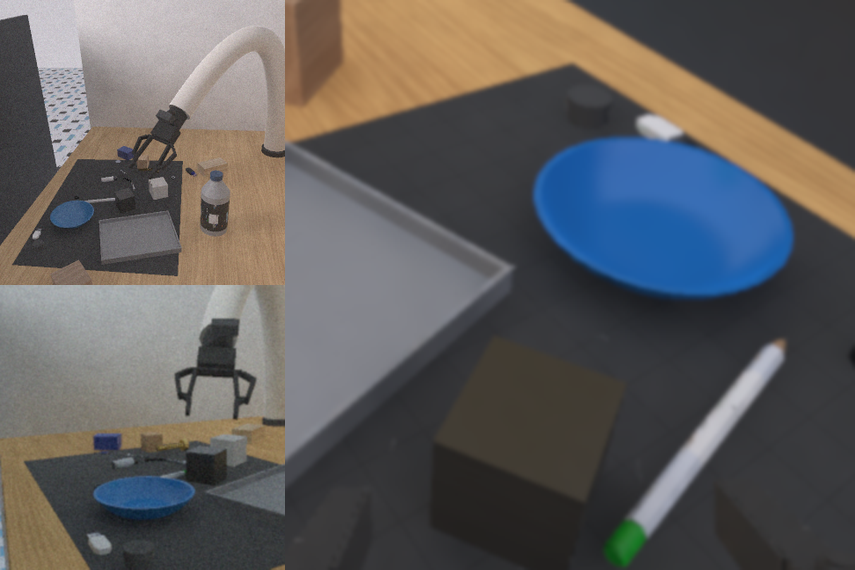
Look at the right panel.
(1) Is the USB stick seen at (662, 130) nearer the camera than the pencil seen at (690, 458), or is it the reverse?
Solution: The pencil
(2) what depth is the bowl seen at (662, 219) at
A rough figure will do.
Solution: About 38 centimetres
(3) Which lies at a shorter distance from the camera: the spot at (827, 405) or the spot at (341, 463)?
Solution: The spot at (341, 463)
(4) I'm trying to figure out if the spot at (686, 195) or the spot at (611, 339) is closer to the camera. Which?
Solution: The spot at (611, 339)
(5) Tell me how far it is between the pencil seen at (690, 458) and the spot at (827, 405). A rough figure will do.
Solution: About 7 centimetres
